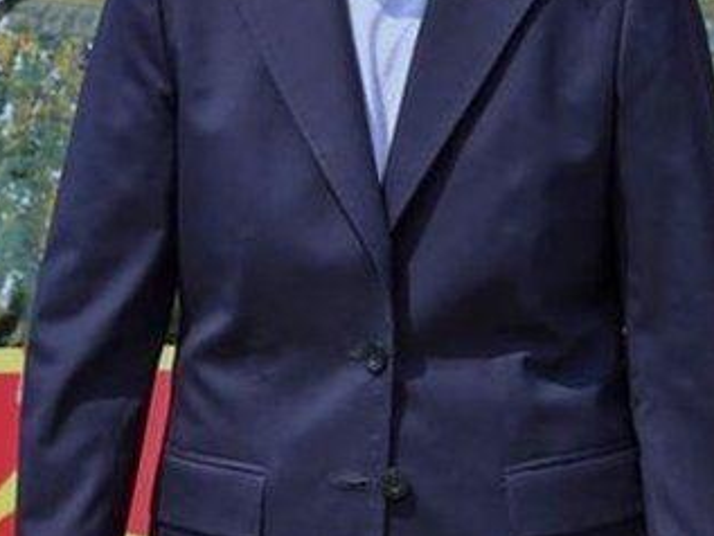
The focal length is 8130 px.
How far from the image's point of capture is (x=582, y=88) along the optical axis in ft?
31.4

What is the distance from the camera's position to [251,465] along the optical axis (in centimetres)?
958

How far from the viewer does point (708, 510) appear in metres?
9.45

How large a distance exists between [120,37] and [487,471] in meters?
0.70

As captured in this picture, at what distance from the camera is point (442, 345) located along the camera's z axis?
9531 mm

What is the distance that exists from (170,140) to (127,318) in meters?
0.23

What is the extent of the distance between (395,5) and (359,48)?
98mm

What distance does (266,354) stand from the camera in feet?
31.5

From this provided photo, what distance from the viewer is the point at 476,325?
952 cm

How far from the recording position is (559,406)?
9.52m

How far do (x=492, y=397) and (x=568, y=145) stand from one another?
0.31m

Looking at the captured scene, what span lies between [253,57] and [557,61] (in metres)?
0.36

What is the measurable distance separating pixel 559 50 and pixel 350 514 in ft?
1.98

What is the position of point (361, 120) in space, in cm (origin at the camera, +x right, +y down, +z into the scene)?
(1, -17, 957)

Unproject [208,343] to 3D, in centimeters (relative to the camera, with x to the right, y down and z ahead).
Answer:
(-18, 9, 961)

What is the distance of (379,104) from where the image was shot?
382 inches

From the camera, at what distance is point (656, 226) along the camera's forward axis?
951 centimetres

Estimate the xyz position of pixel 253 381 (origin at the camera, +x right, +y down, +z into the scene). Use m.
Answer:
(-0.12, 0.13, 9.58)
